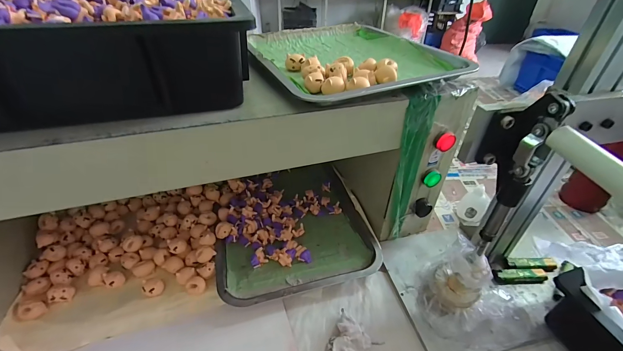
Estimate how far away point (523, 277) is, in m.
0.454
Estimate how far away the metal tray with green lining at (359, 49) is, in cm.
44.5
